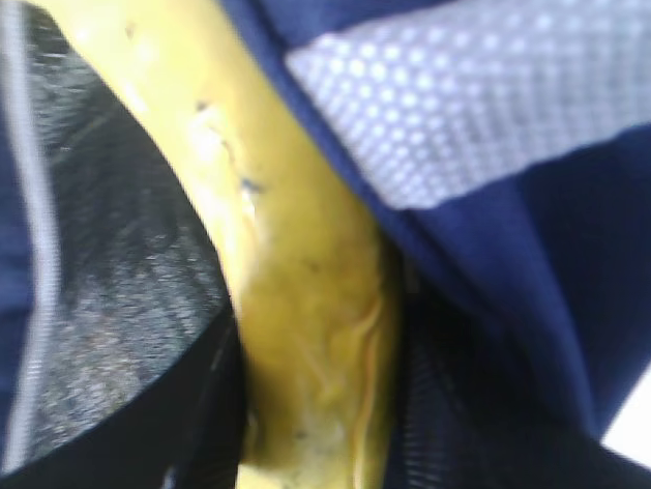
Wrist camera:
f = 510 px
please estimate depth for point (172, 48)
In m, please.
About 0.076 m.
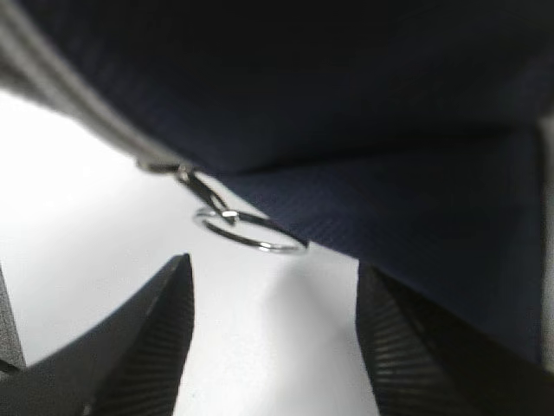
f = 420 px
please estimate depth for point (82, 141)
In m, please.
About 0.244 m.
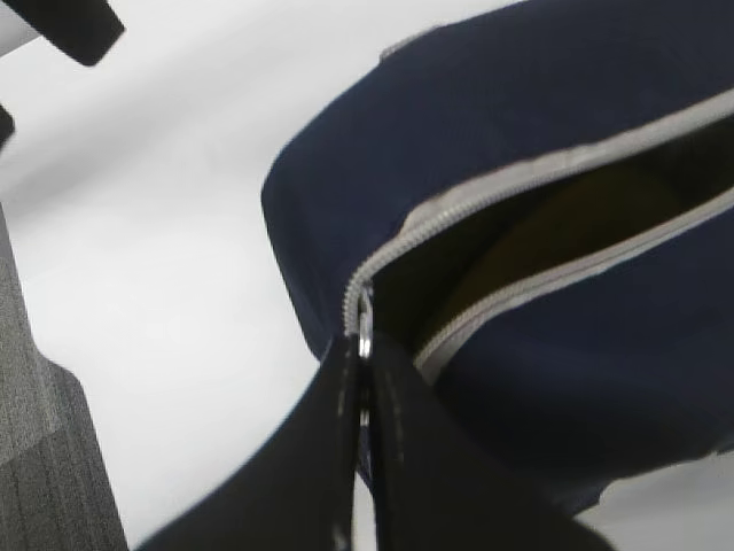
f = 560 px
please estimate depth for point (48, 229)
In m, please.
About 0.502 m.
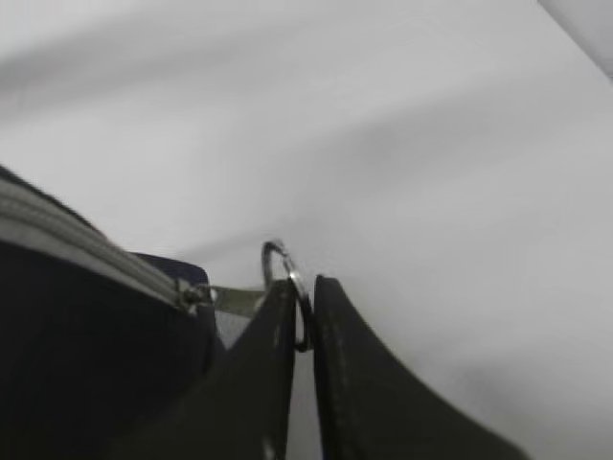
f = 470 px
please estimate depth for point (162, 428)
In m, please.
About 0.062 m.
